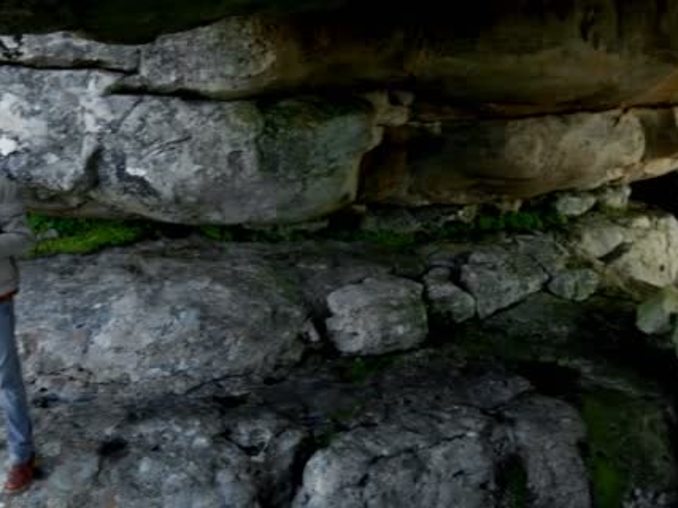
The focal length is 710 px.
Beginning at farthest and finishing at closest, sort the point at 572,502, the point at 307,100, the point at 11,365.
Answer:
the point at 307,100, the point at 572,502, the point at 11,365

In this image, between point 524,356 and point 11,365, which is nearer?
point 11,365

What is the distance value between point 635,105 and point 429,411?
16.5 ft

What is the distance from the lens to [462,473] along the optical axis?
207 inches

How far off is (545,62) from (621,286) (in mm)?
3105

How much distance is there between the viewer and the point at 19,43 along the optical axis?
613 centimetres

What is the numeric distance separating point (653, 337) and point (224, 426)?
171 inches

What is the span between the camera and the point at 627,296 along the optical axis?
27.0ft

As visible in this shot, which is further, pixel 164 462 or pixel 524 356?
pixel 524 356

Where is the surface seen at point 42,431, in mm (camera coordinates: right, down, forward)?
(-2178, 1299, 5155)

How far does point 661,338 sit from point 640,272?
2910mm

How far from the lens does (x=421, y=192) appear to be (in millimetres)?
8487

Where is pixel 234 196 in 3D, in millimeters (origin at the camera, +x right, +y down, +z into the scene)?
(-991, -548, 6676)

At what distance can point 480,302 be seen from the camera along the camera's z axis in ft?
24.3

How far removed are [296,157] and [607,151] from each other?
425cm

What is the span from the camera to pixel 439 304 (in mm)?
7210

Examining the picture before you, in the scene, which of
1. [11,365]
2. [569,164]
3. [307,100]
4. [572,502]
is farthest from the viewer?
[569,164]

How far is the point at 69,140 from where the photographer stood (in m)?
6.34

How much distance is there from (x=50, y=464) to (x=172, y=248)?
3.06 metres

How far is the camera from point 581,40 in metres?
6.70

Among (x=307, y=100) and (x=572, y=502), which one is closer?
(x=572, y=502)

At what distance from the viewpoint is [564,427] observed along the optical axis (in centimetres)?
569

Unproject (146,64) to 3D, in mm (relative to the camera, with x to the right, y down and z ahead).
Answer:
(-1665, -1644, 6105)
